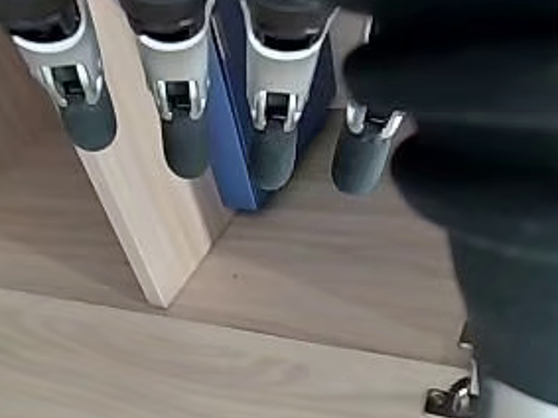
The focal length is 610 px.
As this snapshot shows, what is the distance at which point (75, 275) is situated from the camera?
22.15 inches

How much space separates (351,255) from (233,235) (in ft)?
0.368

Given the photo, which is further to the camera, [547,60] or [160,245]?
[160,245]

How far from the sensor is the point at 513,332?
6.9 cm

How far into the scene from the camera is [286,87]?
0.164 metres

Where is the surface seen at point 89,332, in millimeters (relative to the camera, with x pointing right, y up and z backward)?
(-162, -105, -510)

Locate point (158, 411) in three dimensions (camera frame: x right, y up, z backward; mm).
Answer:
(-90, -150, -439)

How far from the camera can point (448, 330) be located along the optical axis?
43.2 cm

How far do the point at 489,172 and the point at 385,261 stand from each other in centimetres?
43.6

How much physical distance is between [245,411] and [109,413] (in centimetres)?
11.1

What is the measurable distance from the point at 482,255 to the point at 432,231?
0.451 metres

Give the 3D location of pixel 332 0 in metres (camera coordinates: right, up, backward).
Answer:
(0.005, 0.022, -0.074)

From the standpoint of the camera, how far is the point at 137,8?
0.135m

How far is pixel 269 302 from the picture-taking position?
1.601ft

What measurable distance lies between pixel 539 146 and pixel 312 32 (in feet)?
0.300

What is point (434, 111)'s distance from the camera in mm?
65

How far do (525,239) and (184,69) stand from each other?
0.380ft

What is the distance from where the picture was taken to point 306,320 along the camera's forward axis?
46.7 cm

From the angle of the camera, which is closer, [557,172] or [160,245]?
[557,172]

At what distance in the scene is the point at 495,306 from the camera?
0.227 ft
